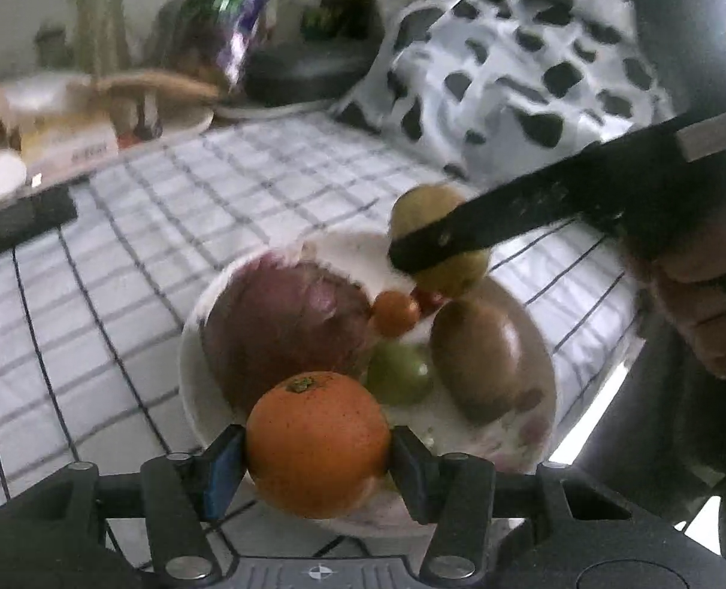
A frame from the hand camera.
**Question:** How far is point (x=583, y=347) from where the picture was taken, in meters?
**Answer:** Around 0.292 meters.

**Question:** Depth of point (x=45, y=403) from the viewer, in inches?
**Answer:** Close to 8.0 inches.

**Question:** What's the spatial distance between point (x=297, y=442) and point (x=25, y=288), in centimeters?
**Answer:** Close to 28.2 centimeters.

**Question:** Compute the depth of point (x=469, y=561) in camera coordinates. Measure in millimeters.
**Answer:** About 60 millimeters from the camera.

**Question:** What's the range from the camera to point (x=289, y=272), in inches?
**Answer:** Approximately 7.5 inches.

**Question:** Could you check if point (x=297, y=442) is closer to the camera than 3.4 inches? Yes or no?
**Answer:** No

